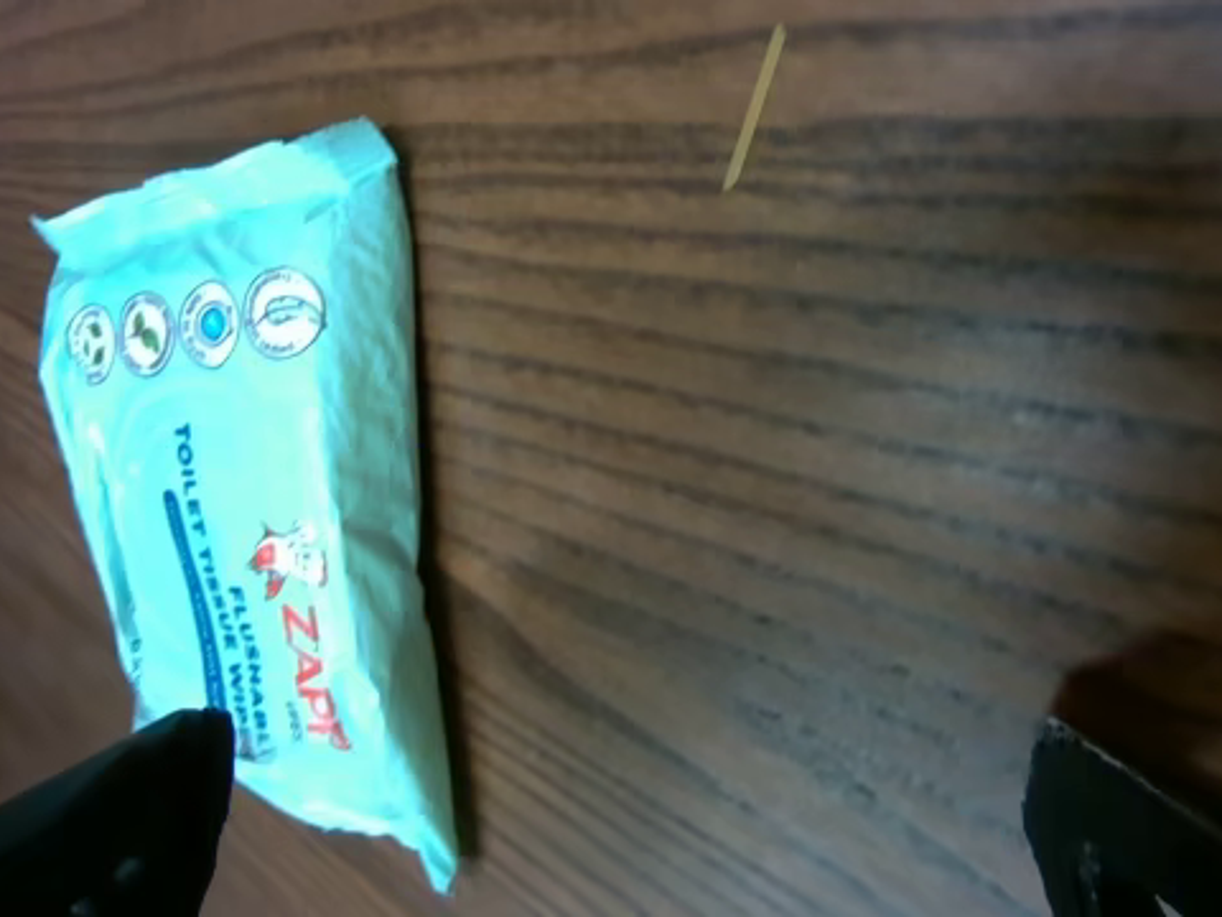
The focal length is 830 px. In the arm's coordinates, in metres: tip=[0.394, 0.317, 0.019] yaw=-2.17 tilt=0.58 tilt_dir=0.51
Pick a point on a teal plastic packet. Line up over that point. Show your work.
Teal plastic packet: pixel (230, 304)
Spot straight below the gripper: (726, 667)
Offset right in the picture ≈ -0.082 m
Offset up in the picture ≈ 0.052 m
Picture right, in the arm's axes = (cos(yaw), sin(yaw)) = (cos(-2.17), sin(-2.17)) = (-0.564, -0.826)
Picture up, in the arm's axes = (-sin(yaw), cos(yaw)) = (0.826, -0.564)
Move = offset right * picture right + offset up * picture up = -0.082 * (-0.564, -0.826) + 0.052 * (0.826, -0.564) = (0.089, 0.038) m
New position = tip + move = (0.394, 0.317) + (0.089, 0.038) = (0.483, 0.355) m
Length of the move = sqrt(0.089^2 + 0.038^2) = 0.097 m
Lined up before moving (within 0.02 m)? 0.097 >= 0.02, so no
